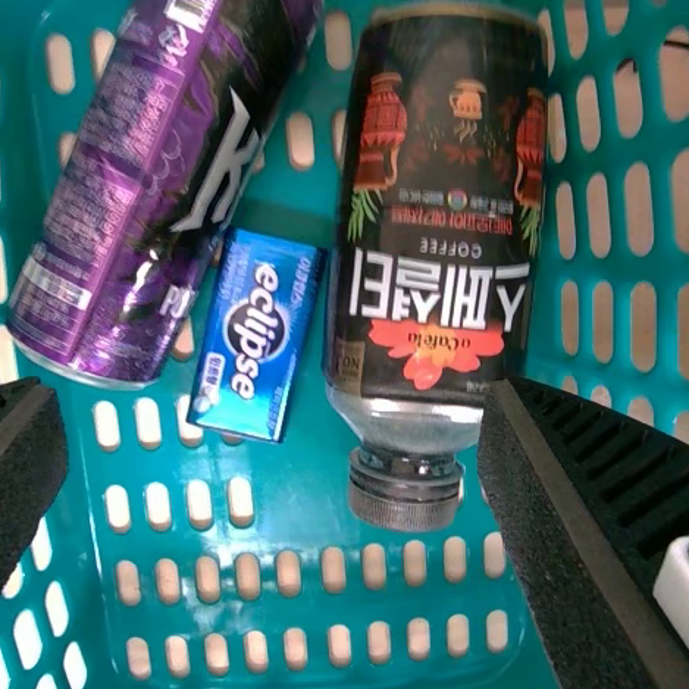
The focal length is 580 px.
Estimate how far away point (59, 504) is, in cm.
22.9
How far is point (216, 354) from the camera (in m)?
0.213
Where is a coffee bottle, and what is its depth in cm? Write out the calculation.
Pixel: (438, 221)
Edges: (330, 256), (530, 277)
Apparent size = sqrt((530 - 330)^2 + (277 - 256)^2) = 201 px
Actual size ≈ 6.2 cm
Depth = focal length * actual size / apparent size = 580 * 6.2 / 201 = 17.9 cm
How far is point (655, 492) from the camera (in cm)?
8.0
